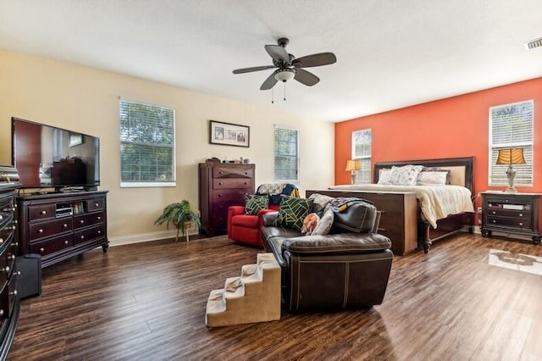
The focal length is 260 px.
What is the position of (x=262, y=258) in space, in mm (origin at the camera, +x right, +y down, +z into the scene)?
(-66, 642, 2111)

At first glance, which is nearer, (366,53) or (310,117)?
(366,53)

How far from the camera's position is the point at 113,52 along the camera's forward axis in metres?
3.28

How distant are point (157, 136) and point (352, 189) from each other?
350 centimetres

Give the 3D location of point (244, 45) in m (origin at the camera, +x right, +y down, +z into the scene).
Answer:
(-0.32, -1.63, 3.11)

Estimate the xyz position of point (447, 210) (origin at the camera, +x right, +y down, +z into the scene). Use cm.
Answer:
(272, 46, 397)

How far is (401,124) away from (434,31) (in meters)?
3.34

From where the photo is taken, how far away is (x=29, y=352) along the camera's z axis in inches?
61.0

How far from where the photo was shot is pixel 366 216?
208 centimetres

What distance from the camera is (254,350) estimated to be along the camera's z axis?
5.17 ft

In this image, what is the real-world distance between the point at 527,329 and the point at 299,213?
2.02 metres

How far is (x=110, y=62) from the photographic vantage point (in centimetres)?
357

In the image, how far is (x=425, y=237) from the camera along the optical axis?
3.64 m

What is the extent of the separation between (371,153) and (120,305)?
19.9 ft

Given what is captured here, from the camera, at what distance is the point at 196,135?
16.0 ft

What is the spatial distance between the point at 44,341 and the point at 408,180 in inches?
216

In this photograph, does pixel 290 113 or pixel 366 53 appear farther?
pixel 290 113

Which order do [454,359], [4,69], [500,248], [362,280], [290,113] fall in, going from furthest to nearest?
[290,113] → [500,248] → [4,69] → [362,280] → [454,359]

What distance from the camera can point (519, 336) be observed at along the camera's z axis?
5.61 feet

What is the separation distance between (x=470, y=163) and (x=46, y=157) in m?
6.60

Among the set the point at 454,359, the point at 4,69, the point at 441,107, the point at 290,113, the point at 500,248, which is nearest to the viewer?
the point at 454,359

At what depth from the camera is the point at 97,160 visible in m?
3.64

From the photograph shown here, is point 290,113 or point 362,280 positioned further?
point 290,113
